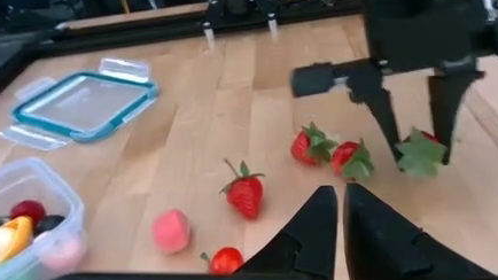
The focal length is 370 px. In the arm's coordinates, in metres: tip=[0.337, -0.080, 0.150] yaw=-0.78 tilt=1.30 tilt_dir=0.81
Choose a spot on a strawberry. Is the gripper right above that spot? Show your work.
Strawberry: at (243, 191)
Spot straight below the gripper: below the image
Error right in the image ≈ -0.073 m
Error up in the image ≈ 0.146 m
Image right, in the arm's axes = (cos(yaw), sin(yaw)) = (cos(-0.78), sin(-0.78)) = (0.711, -0.703)
Image up, in the arm's axes = (-sin(yaw), cos(yaw)) = (0.703, 0.711)
Move = error right × image right + error up × image up = -0.073 × (0.711, -0.703) + 0.146 × (0.703, 0.711) = (0.051, 0.155) m
Goal = tip + move = (0.337, -0.080) + (0.051, 0.155) = (0.388, 0.075) m
Length of the move = √(0.051² + 0.155²) = 0.163 m
Lined up (within 0.02 m)? 0.163 ≥ 0.02, so no
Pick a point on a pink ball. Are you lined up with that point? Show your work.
Pink ball: at (171, 227)
Spot straight below the gripper: below the image
Error right in the image ≈ -0.125 m
Error up in the image ≈ 0.112 m
Image right, in the arm's axes = (cos(yaw), sin(yaw)) = (cos(-0.78), sin(-0.78)) = (0.711, -0.703)
Image up, in the arm's axes = (-sin(yaw), cos(yaw)) = (0.703, 0.711)
Move = error right × image right + error up × image up = -0.125 × (0.711, -0.703) + 0.112 × (0.703, 0.711) = (-0.010, 0.168) m
Goal = tip + move = (0.337, -0.080) + (-0.010, 0.168) = (0.327, 0.088) m
Length of the move = √((-0.010)² + 0.168²) = 0.168 m
Lined up (within 0.02 m)? 0.168 ≥ 0.02, so no
